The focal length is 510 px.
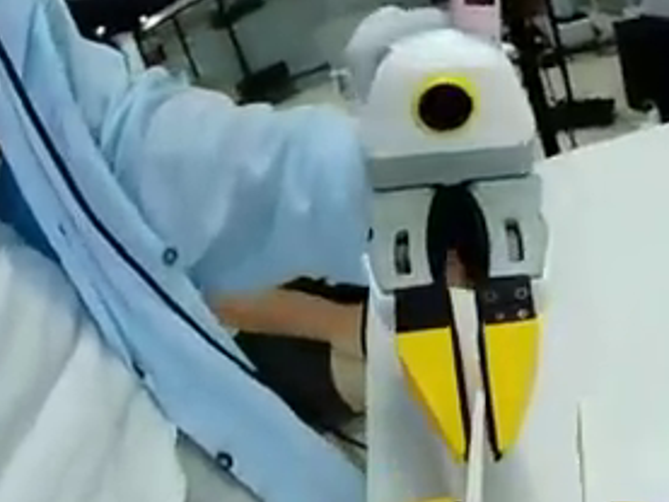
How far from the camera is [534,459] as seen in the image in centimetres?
28.5

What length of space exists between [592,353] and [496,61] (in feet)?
0.807

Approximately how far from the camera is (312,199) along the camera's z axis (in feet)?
1.076

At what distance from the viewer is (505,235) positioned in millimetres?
205

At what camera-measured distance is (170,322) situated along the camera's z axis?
0.295 meters

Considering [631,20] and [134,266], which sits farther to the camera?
[631,20]

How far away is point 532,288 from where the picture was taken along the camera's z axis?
18.5 centimetres

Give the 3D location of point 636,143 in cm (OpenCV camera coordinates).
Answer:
(38.7, -15.0, 57.6)

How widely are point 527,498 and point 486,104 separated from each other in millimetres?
227

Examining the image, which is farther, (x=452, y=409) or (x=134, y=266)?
(x=134, y=266)

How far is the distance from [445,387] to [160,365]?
189 mm

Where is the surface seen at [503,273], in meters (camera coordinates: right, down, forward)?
(0.066, 0.009, 0.191)

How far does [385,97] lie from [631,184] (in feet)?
1.386

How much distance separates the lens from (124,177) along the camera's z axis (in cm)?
33.8

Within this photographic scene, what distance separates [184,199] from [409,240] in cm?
18.5

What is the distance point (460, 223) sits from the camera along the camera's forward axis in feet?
0.763

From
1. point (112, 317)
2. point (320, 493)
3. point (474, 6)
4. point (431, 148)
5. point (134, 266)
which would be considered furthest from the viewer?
point (474, 6)

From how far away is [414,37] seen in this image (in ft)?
0.701

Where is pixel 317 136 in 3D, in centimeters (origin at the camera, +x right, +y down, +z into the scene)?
(-1.3, -7.2, 32.4)

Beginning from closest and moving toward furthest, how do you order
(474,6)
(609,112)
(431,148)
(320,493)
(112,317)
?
(431,148) → (112,317) → (320,493) → (474,6) → (609,112)

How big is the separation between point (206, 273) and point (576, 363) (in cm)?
27.8

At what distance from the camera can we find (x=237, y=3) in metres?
4.990

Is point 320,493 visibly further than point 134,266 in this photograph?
Yes
